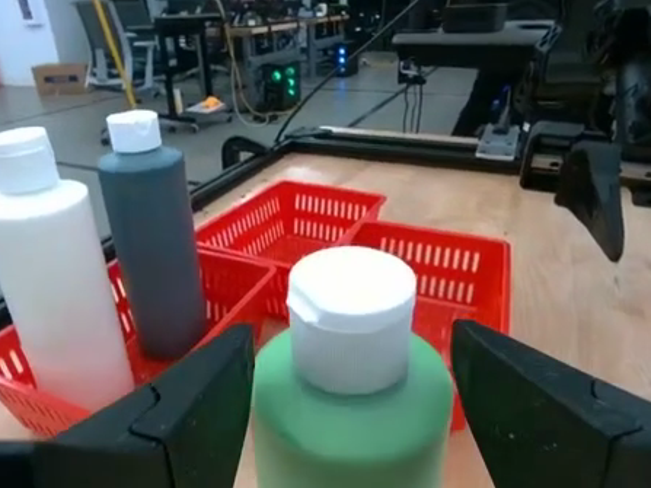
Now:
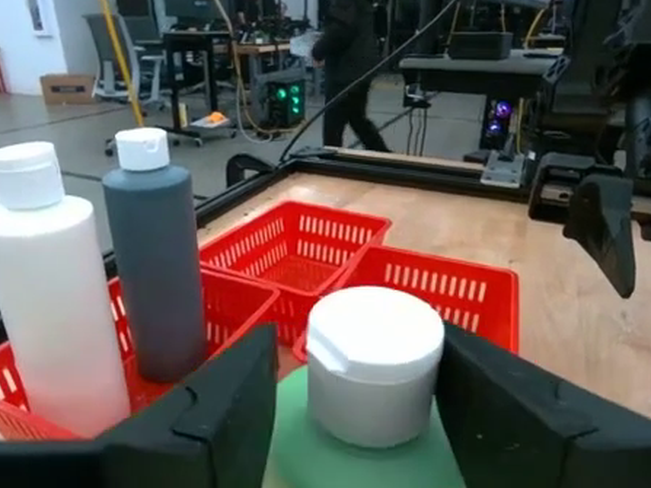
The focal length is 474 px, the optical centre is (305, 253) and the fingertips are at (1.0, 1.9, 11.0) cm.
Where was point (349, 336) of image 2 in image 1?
[326, 289]
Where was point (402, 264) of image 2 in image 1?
[397, 238]
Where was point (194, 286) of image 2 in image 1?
[191, 265]
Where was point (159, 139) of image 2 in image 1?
[151, 120]
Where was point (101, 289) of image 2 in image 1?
[100, 271]
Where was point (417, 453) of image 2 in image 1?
[396, 398]
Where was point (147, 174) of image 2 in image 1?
[140, 155]
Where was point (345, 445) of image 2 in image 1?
[327, 394]
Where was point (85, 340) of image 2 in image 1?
[87, 321]
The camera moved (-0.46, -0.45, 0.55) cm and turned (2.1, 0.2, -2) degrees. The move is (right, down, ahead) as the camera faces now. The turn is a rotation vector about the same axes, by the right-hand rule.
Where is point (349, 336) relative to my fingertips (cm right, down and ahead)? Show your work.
In image 1: (326, 289)
Lens distortion: small
Without the rotation = (326, 289) rotated by (-2.1, -0.2, 2) degrees = (323, 307)
Parallax in y = 307 - 336 = -29 px
Pixels from centre = 307 - 253 = 54 px
Depth = (focal length * move down - pixels from centre * move ahead) / parallax = (474 * (-0.45) - 54 * 0.55) / (-29) = (-213.3 - 29.7) / (-29) = -243 / (-29) = 8.4 cm
Right of the camera = (x - centre x) * depth / focal length = (349 - 305) * 8.4 / 474 = 0.8 cm
Down from the camera = (y - centre y) * depth / focal length = (336 - 253) * 8.4 / 474 = 1.5 cm
From the fingertips = (right, down, depth) - fingertips = (0.8, 1.5, 8.4) - (1.0, 1.9, 11.0) = (-0.2, -0.4, -2.6) cm
Would closing now pinch that exact spot? maybe
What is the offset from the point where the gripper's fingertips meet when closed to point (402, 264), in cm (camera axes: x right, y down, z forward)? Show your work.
In image 1: (397, 238)
Lens distortion: small
Without the rotation = (397, 238) rotated by (-2.1, -0.2, 2) degrees = (395, 259)
Parallax in x = 395 - 402 = -7 px, too small to triangulate
Depth by eye ≈ 36.4 cm
Right of the camera = (x - centre x) * depth / focal length = (402 - 305) * 36.4 / 474 = 7.4 cm
Down from the camera = (y - centre y) * depth / focal length = (264 - 253) * 36.4 / 474 = 0.8 cm
From the fingertips = (right, down, depth) - fingertips = (7.4, 0.8, 36.4) - (1.0, 1.9, 11.0) = (6.4, -1.1, 25.4) cm
Would closing now pinch that exact spot? no
